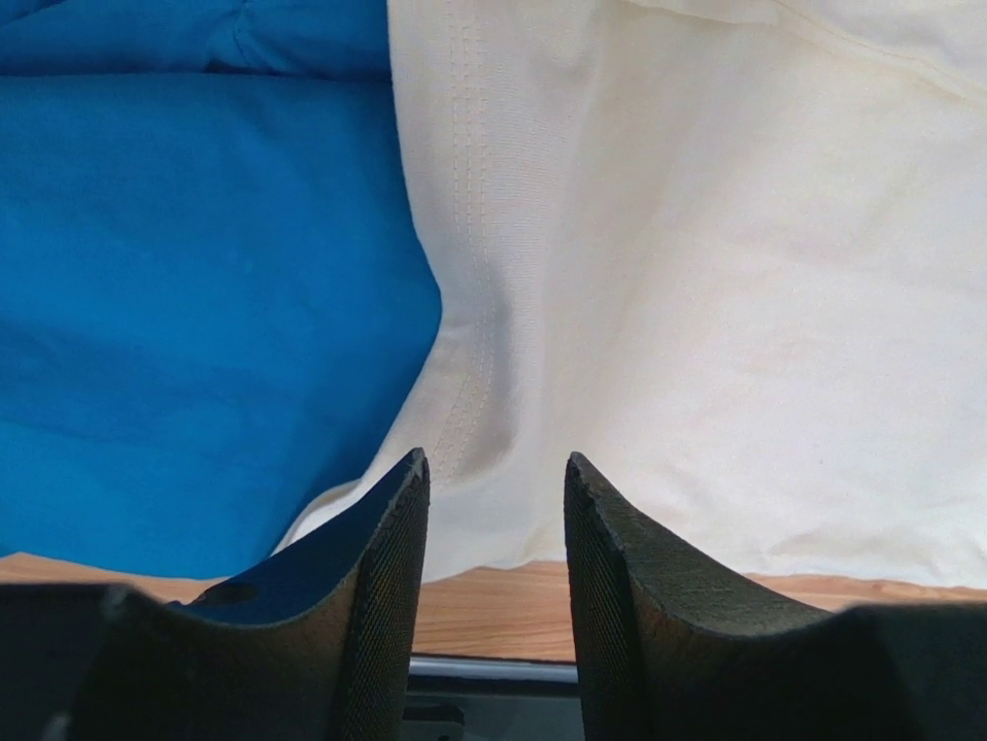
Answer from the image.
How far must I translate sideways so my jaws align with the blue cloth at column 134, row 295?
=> Left by 9.9 cm
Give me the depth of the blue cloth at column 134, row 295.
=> 18.0 cm
